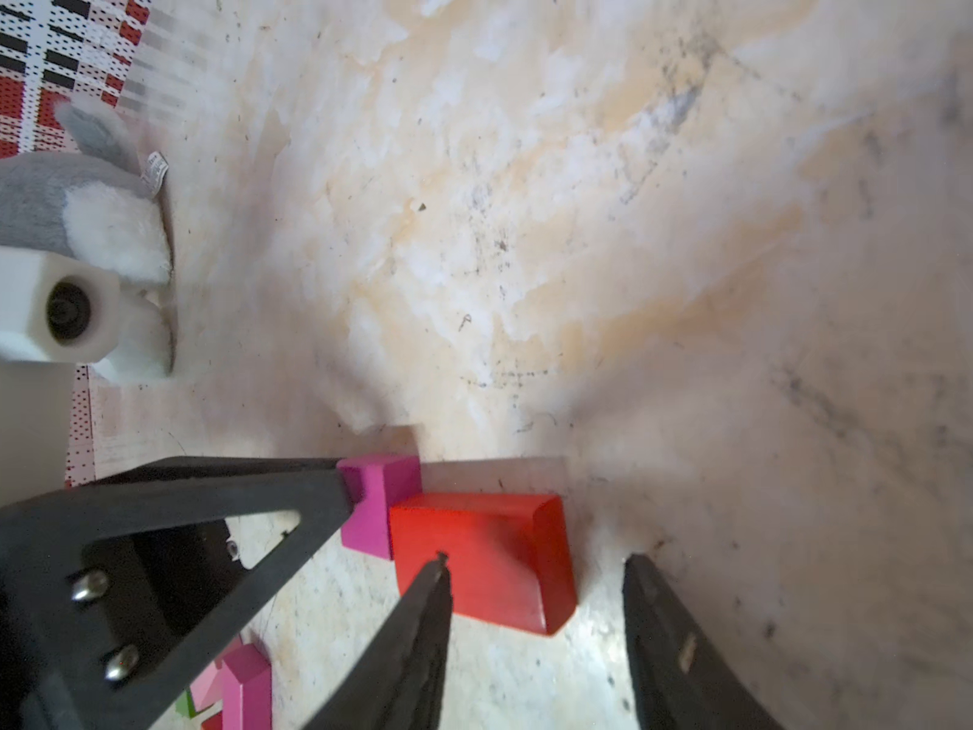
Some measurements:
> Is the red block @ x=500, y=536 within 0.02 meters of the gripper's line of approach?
yes
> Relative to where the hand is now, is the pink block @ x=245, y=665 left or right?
I'm going with left.
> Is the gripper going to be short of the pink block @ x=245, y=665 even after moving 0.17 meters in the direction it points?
no
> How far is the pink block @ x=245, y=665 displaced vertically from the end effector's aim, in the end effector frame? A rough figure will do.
Move 0.16 meters down.
